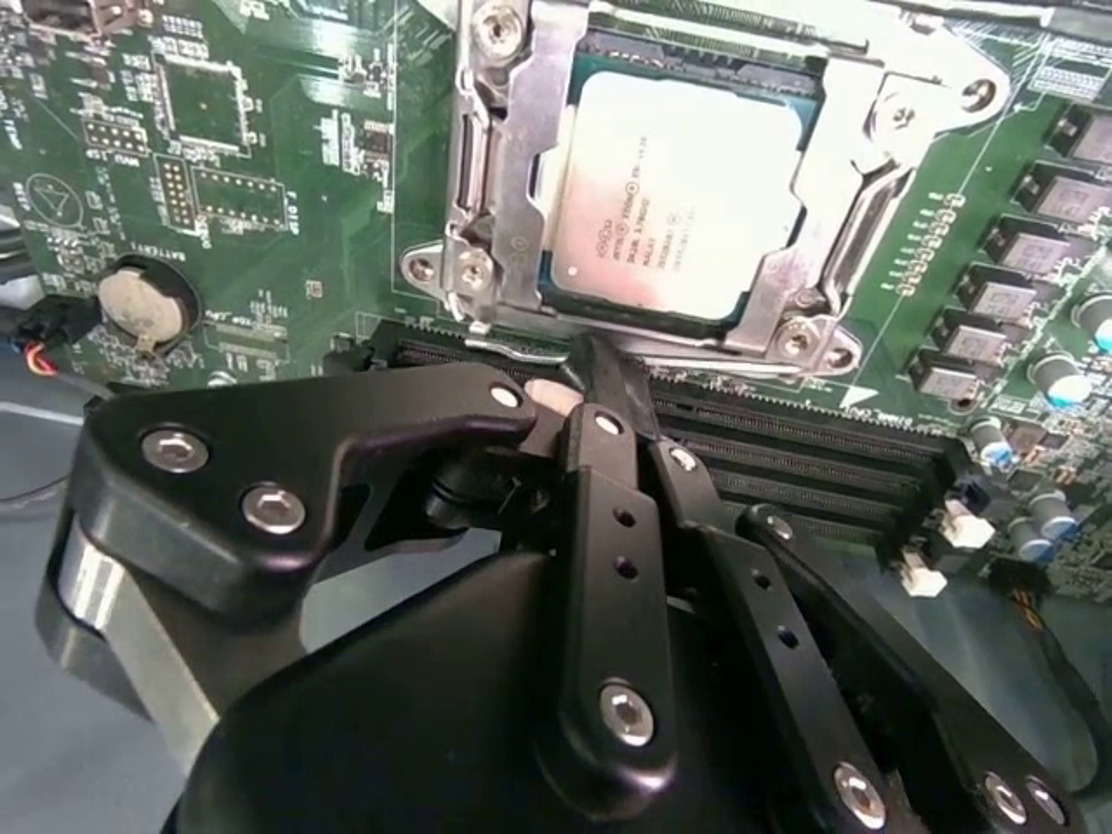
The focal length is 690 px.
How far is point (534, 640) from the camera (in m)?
0.078
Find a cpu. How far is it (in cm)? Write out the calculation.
Pixel: (678, 190)
Edges: (564, 176), (794, 222)
Size in pixels = √((794 - 564)² + (222 - 176)²) = 235 px
True size ≈ 4.4 cm
Depth = focal length · true size / size in pixels = 690 · 4.4 / 235 = 12.9 cm
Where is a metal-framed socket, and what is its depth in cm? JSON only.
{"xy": [478, 193], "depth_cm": 13.5}
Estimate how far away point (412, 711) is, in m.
0.064
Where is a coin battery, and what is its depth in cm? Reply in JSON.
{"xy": [141, 301], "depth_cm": 16.1}
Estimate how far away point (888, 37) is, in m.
0.112
